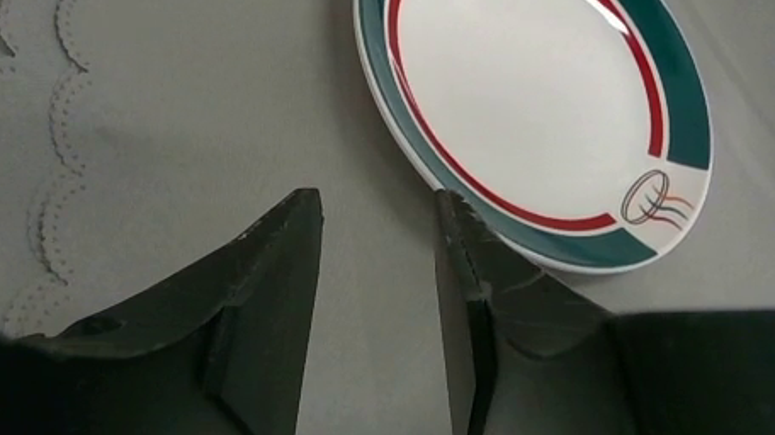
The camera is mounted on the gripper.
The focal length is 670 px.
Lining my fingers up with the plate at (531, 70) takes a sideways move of 2.5 inches to the right.
